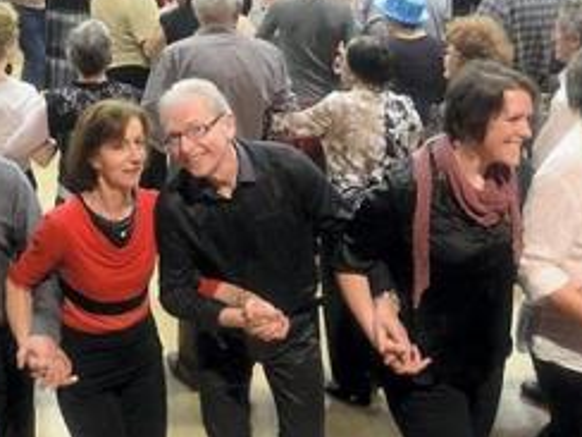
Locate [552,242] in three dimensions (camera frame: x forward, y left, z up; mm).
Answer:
(2328, -621, -54)

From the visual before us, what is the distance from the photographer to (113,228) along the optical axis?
7.46 ft

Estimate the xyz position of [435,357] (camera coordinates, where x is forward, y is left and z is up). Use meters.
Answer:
(2.38, -0.35, -0.33)

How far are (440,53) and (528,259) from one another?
1462 millimetres

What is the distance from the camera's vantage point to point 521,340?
2.85 m

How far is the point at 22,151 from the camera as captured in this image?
322 cm

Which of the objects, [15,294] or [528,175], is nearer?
[15,294]

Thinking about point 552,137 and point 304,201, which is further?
point 552,137

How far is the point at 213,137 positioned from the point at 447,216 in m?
0.58

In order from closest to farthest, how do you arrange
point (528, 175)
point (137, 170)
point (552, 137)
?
point (137, 170), point (552, 137), point (528, 175)

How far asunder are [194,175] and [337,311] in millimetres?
1332

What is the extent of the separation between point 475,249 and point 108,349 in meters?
0.92

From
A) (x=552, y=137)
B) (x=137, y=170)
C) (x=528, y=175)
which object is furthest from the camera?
(x=528, y=175)

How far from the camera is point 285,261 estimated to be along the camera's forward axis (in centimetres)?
237

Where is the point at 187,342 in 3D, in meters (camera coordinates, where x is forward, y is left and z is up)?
(3.65, 0.40, -0.47)

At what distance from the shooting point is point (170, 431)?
3.46m

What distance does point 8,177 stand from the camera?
2404 millimetres

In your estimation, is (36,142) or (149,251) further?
(36,142)

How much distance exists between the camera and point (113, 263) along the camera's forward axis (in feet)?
7.52

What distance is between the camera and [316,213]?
7.84ft

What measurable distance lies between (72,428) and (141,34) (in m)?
2.39

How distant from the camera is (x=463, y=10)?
636 centimetres

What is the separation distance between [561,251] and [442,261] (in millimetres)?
291
